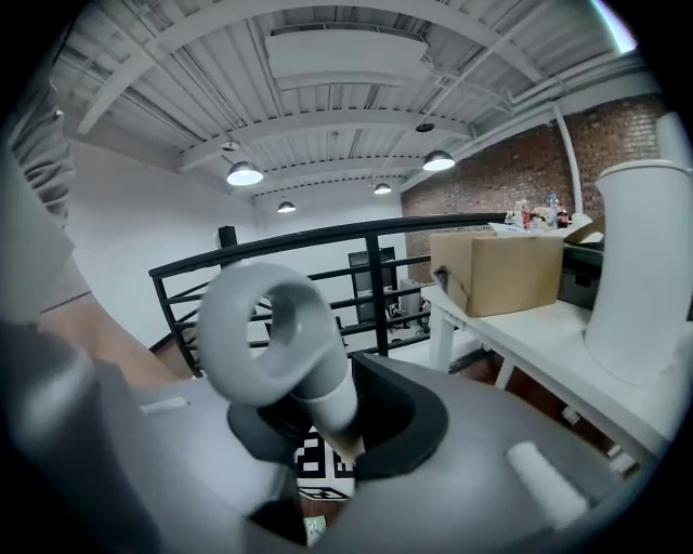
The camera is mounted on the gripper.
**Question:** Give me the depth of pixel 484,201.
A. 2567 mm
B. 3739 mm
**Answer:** A

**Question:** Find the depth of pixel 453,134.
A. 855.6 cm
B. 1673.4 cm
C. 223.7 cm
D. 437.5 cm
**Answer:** C

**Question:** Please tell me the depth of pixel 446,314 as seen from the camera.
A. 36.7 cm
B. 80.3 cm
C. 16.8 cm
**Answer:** A

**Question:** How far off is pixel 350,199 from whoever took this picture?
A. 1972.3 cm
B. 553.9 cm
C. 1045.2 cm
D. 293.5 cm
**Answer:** B

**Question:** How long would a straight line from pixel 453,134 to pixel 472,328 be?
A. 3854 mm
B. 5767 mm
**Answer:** A

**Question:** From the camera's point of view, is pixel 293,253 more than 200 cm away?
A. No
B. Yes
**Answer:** B

